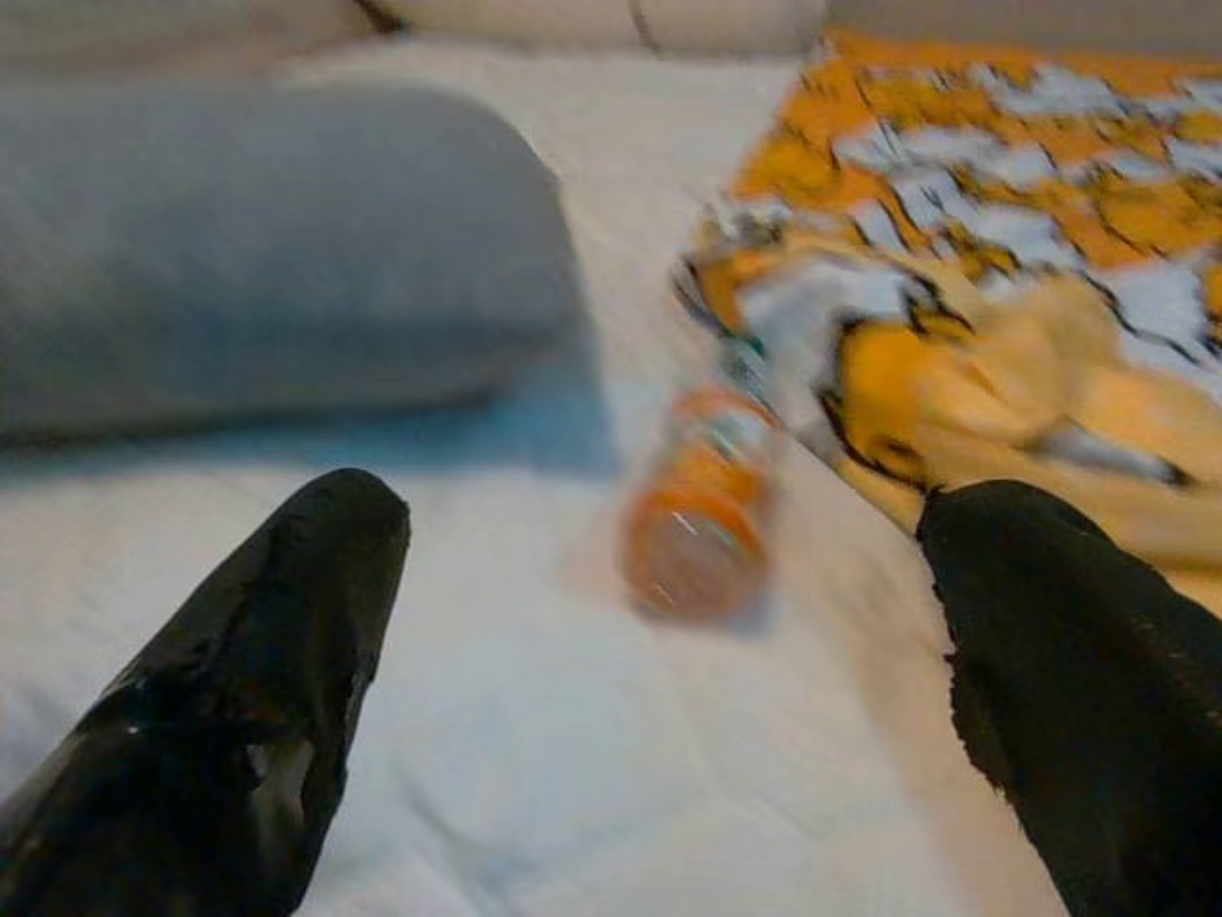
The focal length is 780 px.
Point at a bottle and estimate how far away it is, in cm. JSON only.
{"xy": [694, 554], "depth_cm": 30.4}
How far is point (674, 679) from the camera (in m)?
0.308
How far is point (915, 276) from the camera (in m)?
0.418
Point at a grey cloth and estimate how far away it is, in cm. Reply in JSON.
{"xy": [222, 253], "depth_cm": 33.9}
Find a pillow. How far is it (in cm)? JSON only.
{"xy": [736, 27], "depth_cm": 108.4}
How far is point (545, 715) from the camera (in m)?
0.303
